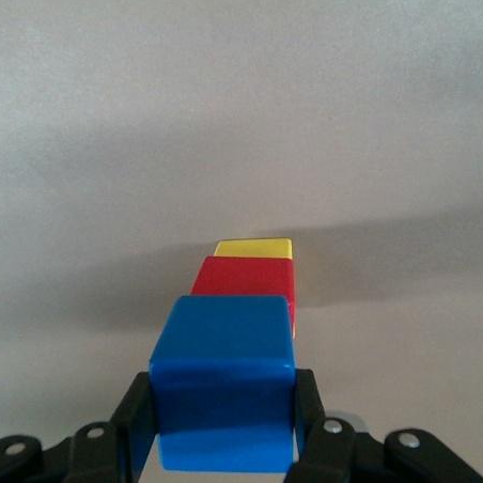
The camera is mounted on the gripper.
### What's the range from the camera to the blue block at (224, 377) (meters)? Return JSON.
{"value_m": 0.138}

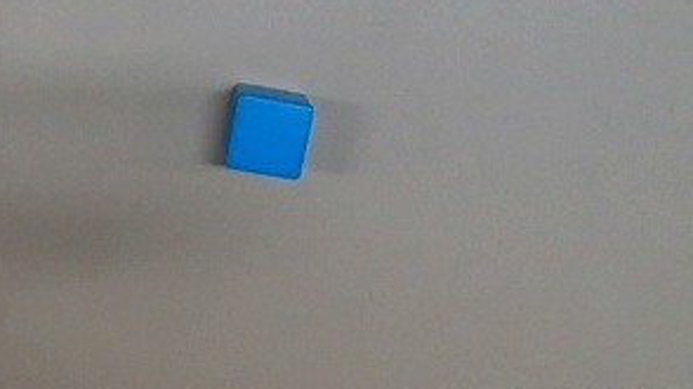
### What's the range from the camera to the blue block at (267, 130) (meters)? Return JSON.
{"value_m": 0.587}

